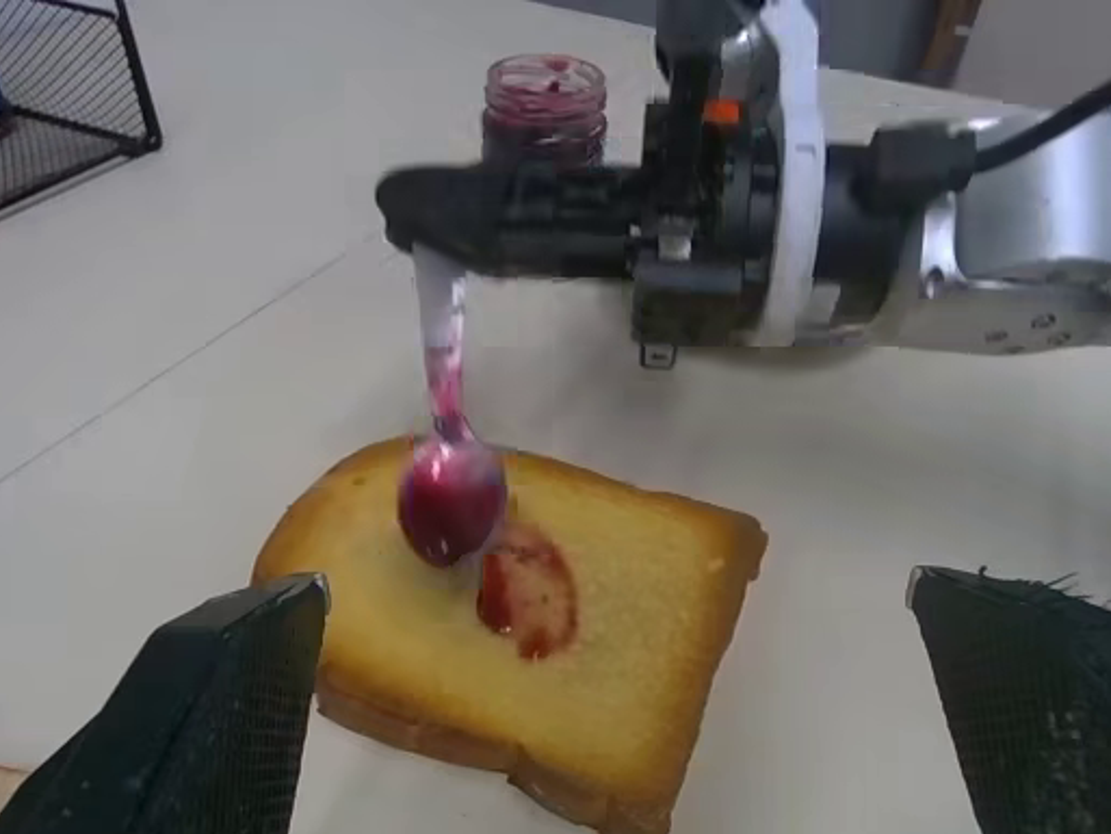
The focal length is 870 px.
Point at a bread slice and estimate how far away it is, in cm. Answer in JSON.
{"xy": [587, 713], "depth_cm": 21.0}
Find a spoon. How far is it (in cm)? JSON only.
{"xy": [453, 492], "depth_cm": 22.5}
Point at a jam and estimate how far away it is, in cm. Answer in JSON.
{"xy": [525, 605], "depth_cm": 23.2}
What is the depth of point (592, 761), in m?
0.201
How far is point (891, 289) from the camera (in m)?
0.232
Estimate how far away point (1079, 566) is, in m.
0.285
